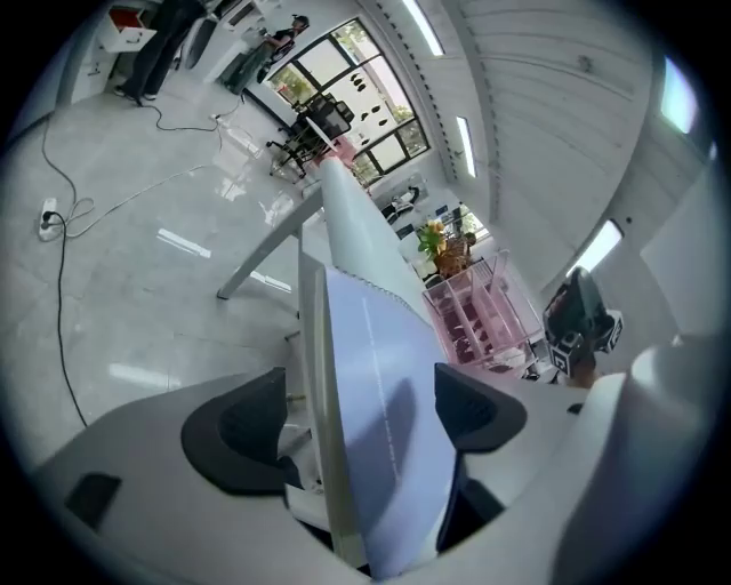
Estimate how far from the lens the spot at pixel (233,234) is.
roughly 0.858 m
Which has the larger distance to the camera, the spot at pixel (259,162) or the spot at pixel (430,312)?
the spot at pixel (259,162)
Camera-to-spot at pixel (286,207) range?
roughly 1.493 m
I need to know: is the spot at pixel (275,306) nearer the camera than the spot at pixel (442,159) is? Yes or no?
yes
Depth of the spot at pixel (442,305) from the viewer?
roughly 0.494 m
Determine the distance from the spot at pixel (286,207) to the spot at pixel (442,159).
roughly 4.787 m
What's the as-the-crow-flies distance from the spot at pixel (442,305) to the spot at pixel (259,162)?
roughly 2.123 m
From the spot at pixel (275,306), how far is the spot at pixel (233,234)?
roughly 0.508 m
